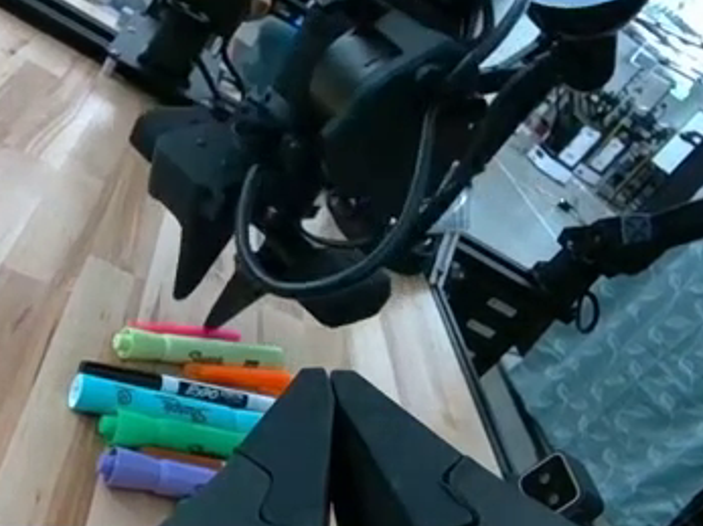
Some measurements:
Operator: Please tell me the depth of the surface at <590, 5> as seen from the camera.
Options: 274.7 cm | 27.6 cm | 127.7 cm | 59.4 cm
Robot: 59.4 cm
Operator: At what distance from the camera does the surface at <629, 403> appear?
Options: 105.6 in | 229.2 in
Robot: 105.6 in
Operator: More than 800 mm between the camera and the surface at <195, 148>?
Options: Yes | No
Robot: No
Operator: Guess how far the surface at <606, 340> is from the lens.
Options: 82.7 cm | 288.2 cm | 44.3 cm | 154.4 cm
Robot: 288.2 cm
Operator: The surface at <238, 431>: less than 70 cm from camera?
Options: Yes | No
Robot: Yes
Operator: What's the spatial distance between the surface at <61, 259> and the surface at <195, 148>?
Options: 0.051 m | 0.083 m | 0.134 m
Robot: 0.134 m
